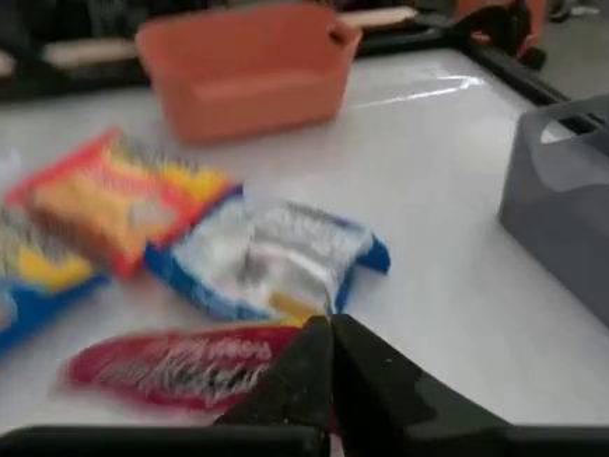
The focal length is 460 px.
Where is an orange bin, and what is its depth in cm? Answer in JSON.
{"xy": [247, 67], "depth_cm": 50.7}
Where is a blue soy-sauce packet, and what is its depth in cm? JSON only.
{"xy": [259, 265], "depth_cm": 27.9}
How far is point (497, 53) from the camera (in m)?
0.546
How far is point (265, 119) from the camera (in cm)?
43.2
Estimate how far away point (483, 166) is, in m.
0.404
